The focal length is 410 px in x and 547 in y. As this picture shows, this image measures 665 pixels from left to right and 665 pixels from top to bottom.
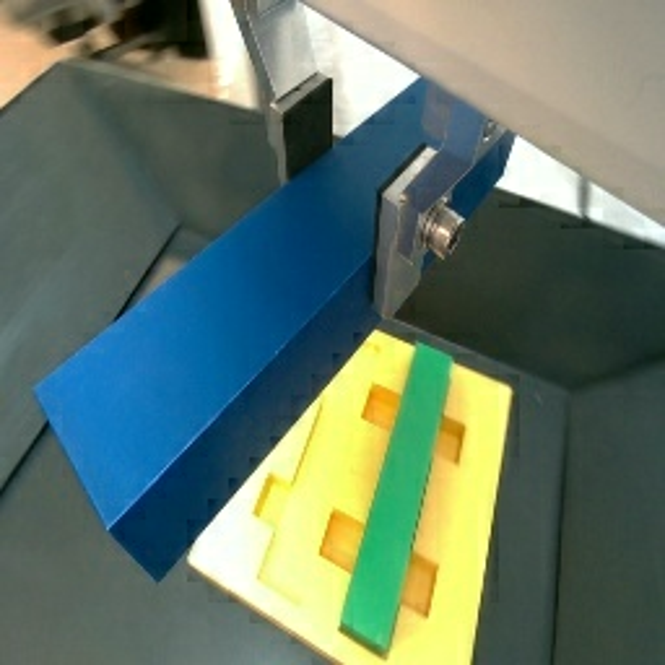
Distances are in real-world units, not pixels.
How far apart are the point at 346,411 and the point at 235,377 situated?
0.298 m

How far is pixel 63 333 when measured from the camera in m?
0.471

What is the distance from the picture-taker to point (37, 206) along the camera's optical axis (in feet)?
1.549

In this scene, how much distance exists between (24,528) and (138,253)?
269 mm

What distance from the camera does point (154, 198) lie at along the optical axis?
22.07 inches

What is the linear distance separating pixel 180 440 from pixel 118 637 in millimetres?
356

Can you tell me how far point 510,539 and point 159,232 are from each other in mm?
511

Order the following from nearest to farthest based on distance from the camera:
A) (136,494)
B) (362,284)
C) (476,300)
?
(136,494)
(362,284)
(476,300)

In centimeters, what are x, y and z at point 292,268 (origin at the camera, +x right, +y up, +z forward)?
(-1.1, 1.5, 13.2)

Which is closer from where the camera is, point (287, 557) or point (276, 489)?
point (287, 557)

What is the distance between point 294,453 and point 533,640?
24.5 cm

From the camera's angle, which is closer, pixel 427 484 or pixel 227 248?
pixel 227 248

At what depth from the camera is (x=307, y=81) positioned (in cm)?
14.7

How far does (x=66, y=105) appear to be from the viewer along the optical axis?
0.502 m

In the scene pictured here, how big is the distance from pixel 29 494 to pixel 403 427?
38.8 centimetres

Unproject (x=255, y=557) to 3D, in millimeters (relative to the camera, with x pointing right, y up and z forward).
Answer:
(-58, -142, 339)

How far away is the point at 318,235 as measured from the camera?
0.459ft

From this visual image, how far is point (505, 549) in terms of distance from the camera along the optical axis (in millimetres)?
388

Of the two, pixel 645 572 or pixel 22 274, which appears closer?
pixel 645 572

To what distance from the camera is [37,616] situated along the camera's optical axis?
1.215ft

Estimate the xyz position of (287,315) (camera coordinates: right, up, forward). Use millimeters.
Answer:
(-11, 4, 121)

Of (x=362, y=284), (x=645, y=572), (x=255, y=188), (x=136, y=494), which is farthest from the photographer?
(x=255, y=188)

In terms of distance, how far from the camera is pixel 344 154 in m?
0.163
